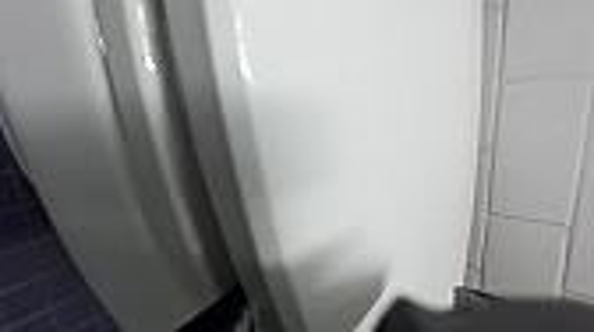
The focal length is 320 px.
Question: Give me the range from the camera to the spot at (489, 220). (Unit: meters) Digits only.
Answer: 0.395

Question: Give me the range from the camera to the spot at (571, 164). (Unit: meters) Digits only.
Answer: 0.337

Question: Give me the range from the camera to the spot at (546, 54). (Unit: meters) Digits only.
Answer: 0.334

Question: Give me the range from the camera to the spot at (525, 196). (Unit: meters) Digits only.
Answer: 0.368

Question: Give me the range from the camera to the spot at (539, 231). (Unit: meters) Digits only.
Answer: 0.365

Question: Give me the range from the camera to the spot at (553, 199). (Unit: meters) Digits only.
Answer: 0.352

